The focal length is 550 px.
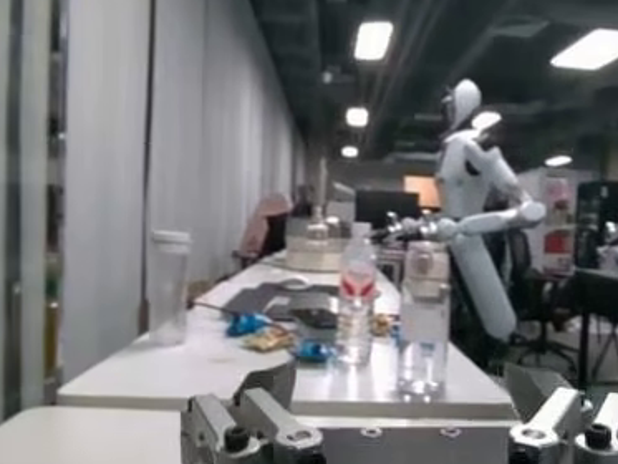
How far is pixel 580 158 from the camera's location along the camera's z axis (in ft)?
24.280

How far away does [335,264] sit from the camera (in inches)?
90.73

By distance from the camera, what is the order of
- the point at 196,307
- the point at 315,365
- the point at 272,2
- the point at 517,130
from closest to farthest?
the point at 315,365, the point at 196,307, the point at 272,2, the point at 517,130

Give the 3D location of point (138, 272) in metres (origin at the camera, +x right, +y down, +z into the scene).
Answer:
(-0.901, 0.219, 3.020)

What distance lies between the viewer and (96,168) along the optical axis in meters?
2.513

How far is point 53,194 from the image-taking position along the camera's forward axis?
769mm

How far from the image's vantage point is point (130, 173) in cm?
289.4

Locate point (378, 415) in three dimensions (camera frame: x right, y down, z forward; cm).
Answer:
(8.9, 23.3, 68.4)

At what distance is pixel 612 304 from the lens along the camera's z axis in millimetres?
2661

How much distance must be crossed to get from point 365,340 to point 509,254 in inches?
130.38

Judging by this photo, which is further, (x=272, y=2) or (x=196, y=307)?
(x=272, y=2)

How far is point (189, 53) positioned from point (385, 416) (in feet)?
11.883

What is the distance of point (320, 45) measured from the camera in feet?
22.815

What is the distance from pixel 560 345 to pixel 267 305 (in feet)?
10.542

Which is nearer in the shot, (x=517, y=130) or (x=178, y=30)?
(x=178, y=30)

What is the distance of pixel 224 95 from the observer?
16.325ft

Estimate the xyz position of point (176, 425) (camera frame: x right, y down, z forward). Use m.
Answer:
(-0.142, 0.209, 0.602)

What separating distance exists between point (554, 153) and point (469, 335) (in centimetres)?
604.6

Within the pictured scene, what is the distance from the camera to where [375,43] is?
6.083 m

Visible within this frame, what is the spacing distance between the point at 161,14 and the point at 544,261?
12.879ft

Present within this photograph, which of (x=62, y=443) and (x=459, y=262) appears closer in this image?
(x=62, y=443)

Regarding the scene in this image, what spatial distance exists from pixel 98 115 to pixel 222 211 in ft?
8.196

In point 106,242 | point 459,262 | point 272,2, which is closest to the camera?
point 459,262
